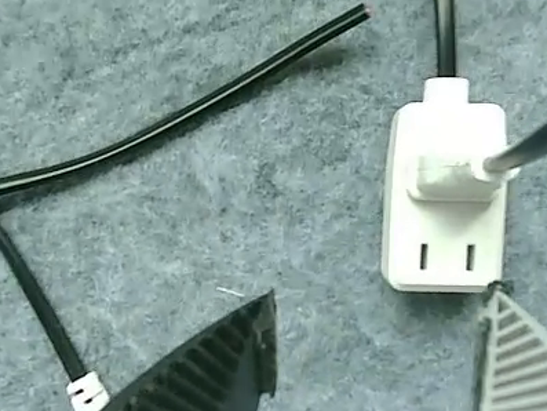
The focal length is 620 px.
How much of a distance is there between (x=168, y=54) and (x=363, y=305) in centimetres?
9.1

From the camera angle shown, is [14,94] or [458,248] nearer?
[458,248]

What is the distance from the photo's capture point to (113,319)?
182mm

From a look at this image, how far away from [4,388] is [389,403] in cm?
11.2

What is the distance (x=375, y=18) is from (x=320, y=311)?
0.085 metres

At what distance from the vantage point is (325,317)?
178mm

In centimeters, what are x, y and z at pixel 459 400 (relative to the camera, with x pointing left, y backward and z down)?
(-5.3, -17.5, 5.6)

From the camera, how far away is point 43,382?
0.604ft

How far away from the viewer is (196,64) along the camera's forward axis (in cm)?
18.1

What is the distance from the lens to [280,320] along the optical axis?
0.587ft

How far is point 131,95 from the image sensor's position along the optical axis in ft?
0.596

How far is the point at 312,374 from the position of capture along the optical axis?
0.178 m

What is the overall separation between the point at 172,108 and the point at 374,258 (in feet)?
0.237

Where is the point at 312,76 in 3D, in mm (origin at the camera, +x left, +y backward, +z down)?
(-11, -178, -37)

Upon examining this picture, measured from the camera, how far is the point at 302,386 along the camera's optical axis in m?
0.179

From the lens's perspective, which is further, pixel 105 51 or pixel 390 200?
pixel 105 51
